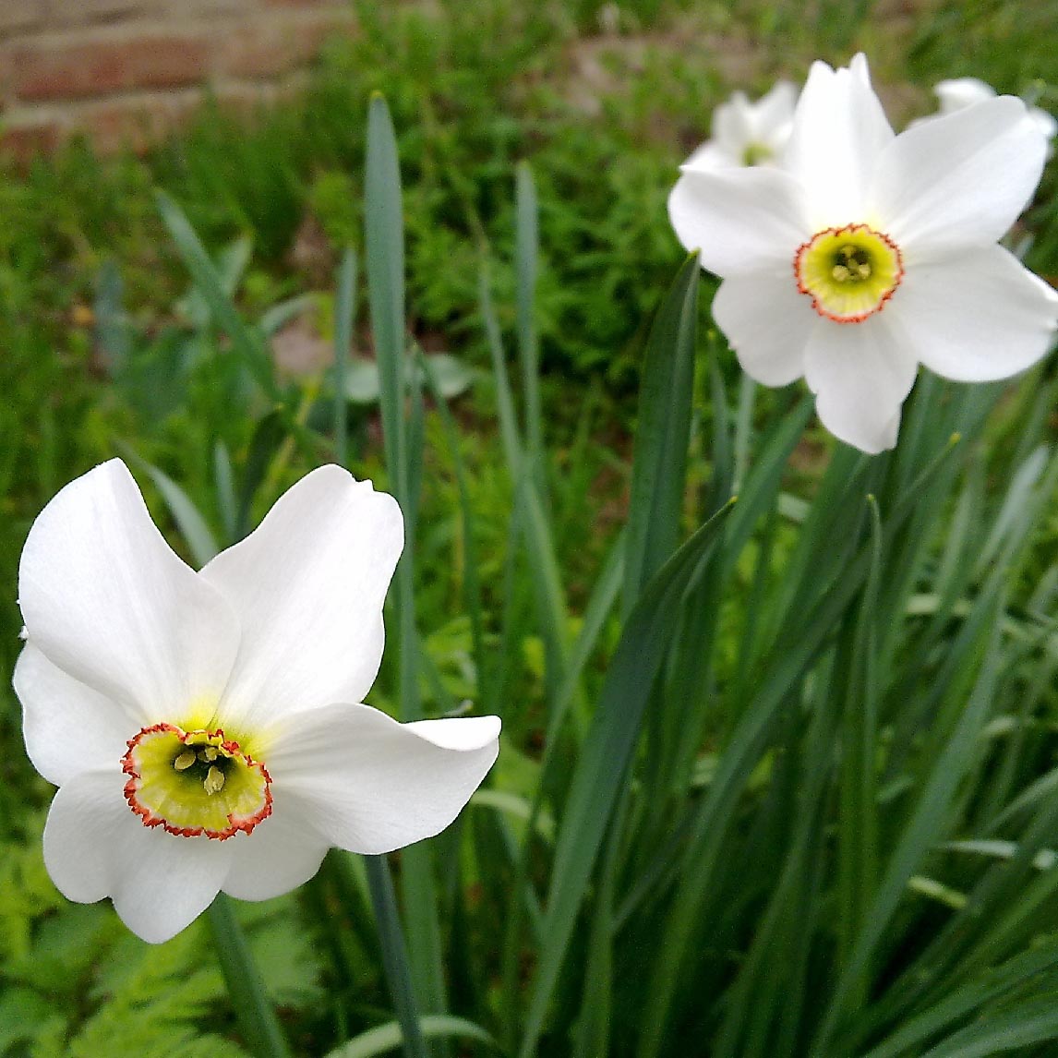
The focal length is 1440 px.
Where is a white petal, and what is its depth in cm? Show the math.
Position in the image: (309, 598)
Edge pixels: (267, 725), (352, 475)
Size in pixels = √((352 − 267)² + (725 − 475)²) = 264 px
Actual size ≈ 3.0 cm
Distance from the camera = focal length × actual size / size in pixels = 1440 × 3.0 / 264 = 16.4 cm
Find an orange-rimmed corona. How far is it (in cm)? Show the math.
Position in the image: (195, 783)
Edge pixels: (122, 759), (270, 807)
Size in pixels = √((270 − 122)² + (807 − 759)²) = 156 px
Actual size ≈ 1.8 cm
Distance from the camera = focal length × actual size / size in pixels = 1440 × 1.8 / 156 = 16.6 cm
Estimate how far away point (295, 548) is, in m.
0.16
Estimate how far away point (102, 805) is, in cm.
16.4
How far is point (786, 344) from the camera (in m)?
0.23
